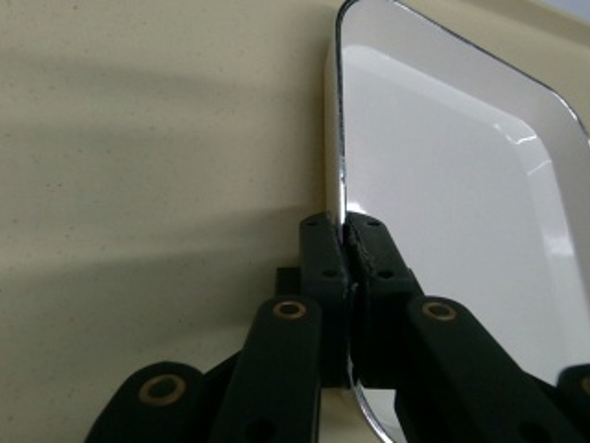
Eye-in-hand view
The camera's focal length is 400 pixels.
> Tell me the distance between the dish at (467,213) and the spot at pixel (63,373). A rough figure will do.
15 cm
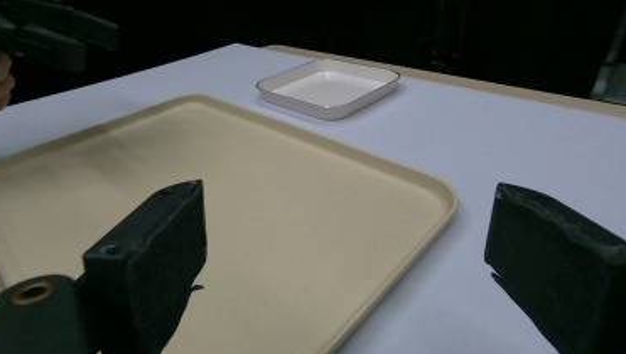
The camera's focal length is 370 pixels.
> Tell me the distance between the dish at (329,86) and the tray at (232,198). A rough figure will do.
27 cm
